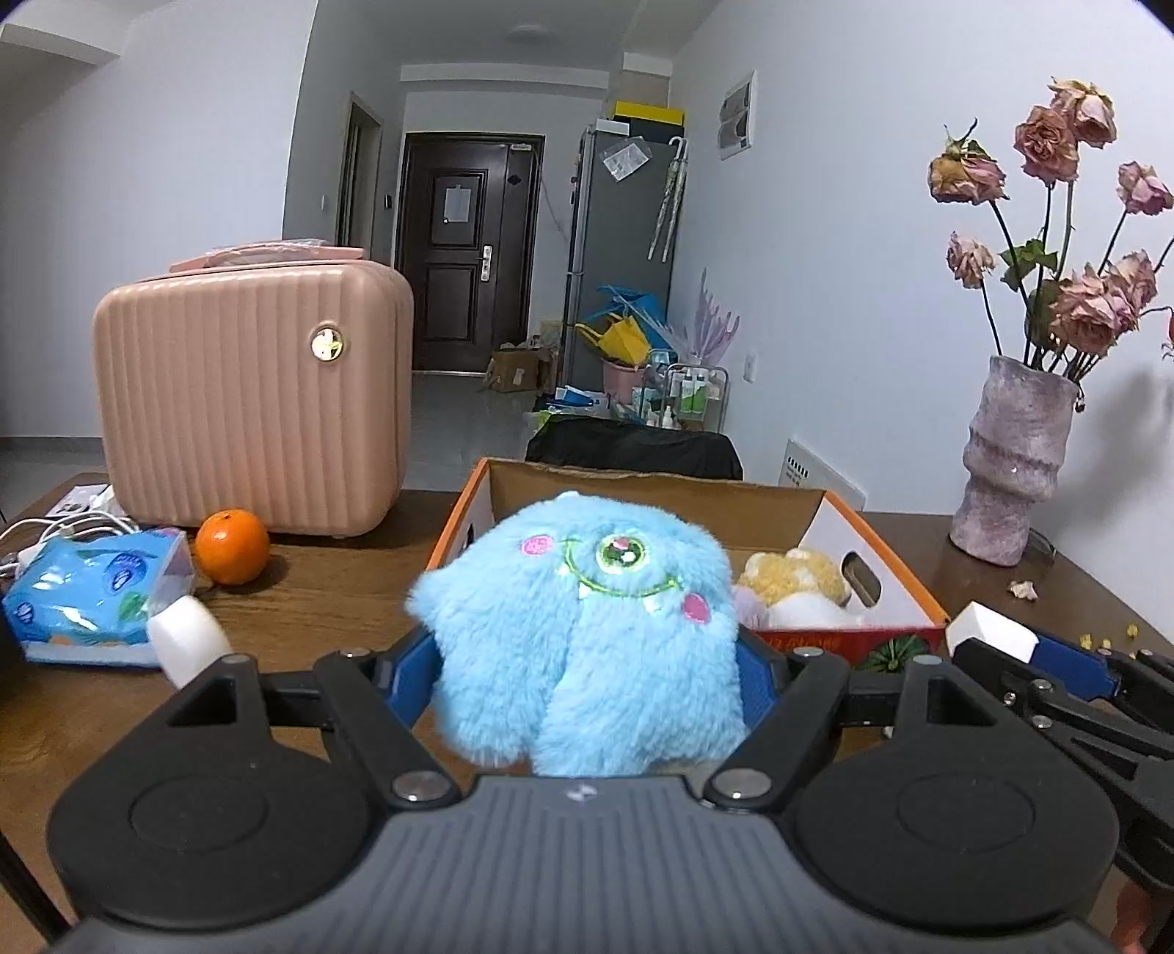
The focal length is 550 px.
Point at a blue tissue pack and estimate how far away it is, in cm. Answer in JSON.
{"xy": [140, 581], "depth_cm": 26.3}
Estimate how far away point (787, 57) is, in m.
1.350
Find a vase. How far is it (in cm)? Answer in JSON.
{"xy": [1012, 455], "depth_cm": 47.7}
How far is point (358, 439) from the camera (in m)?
0.405
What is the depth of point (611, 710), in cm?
11.3
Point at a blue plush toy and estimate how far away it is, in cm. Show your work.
Location: (585, 627)
Edge pixels: (441, 654), (735, 616)
Apparent size = sqrt((735 - 441)^2 + (654 - 616)^2) = 296 px
Physical size ≈ 7.3 cm
Distance from the camera = focal length * physical size / apparent size = 550 * 7.3 / 296 = 13.6 cm
